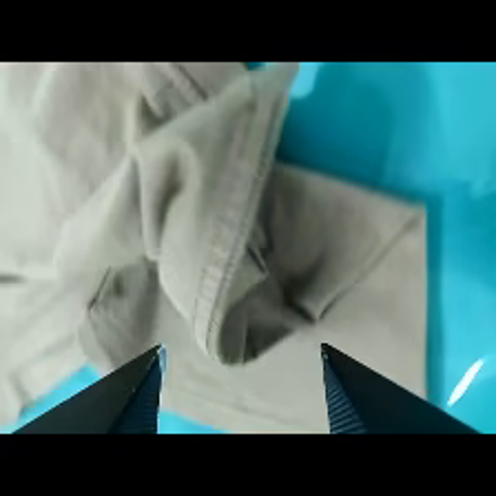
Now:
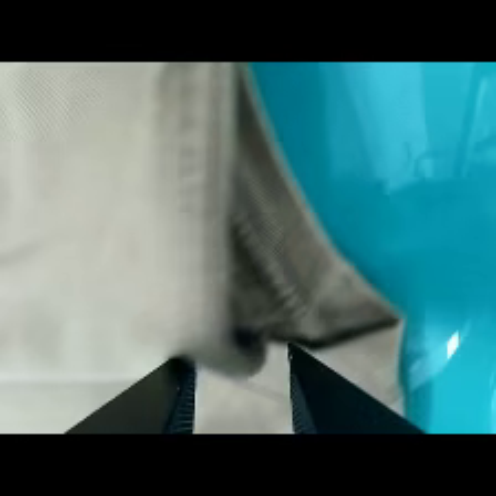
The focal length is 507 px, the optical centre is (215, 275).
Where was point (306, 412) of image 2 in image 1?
on the gripper
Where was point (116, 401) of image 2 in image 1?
on the gripper
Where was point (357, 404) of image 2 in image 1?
on the gripper
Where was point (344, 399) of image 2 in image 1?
on the gripper
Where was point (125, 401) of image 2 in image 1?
on the gripper
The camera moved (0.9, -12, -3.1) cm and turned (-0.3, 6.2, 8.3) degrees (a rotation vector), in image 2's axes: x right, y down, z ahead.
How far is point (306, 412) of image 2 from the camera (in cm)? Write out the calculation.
Match in image 1: it moves with the camera, so can't triangulate
Depth by eye: about 16.2 cm
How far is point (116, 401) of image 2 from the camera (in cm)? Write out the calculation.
Match in image 1: it moves with the camera, so can't triangulate
Depth by eye: about 14.5 cm
